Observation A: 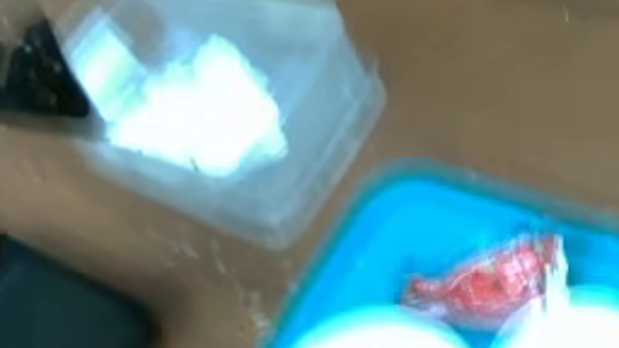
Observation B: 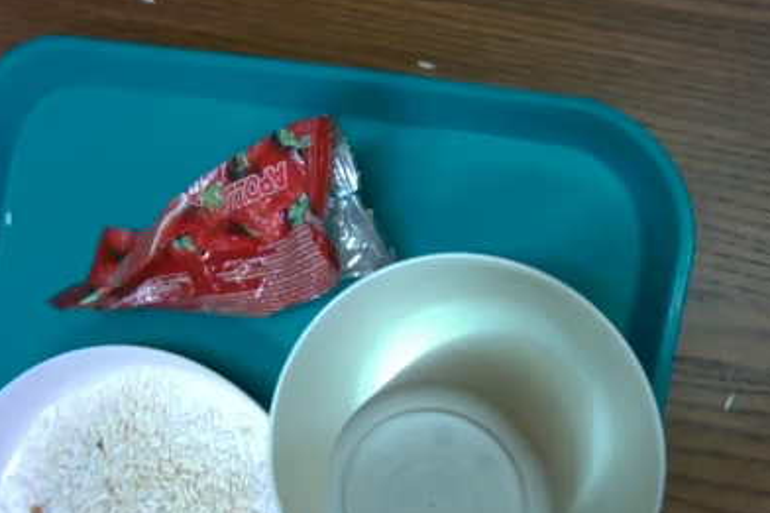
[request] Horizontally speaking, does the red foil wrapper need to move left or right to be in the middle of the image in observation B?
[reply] right
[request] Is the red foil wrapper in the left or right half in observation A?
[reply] right
